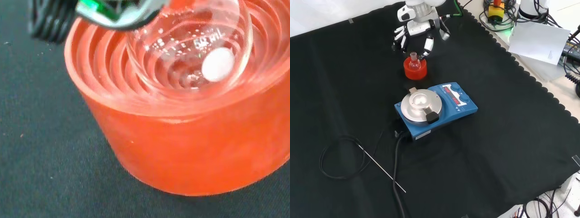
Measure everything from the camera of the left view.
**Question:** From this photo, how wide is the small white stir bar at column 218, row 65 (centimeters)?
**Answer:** roughly 1.3cm

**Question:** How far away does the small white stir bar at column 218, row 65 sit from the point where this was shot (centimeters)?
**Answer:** roughly 14.2cm

